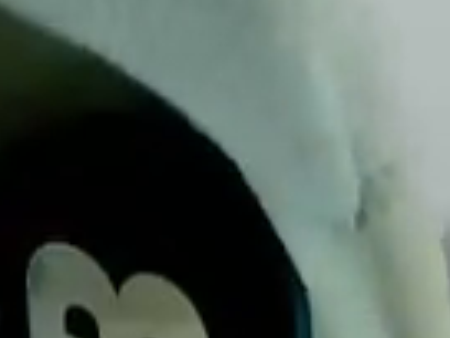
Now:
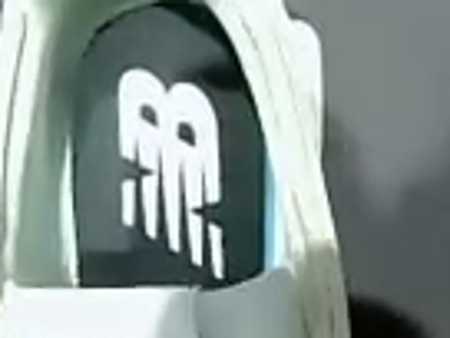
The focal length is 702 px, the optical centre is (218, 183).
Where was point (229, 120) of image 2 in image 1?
out of view
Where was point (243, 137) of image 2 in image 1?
out of view
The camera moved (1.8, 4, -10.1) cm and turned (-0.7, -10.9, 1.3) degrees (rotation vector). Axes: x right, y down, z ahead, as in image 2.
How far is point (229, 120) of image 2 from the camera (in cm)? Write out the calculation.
Match in image 1: out of view, so can't triangulate
Depth ≈ 19.9 cm
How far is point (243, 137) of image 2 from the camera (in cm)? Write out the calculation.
Match in image 1: out of view, so can't triangulate
Depth ≈ 19.9 cm
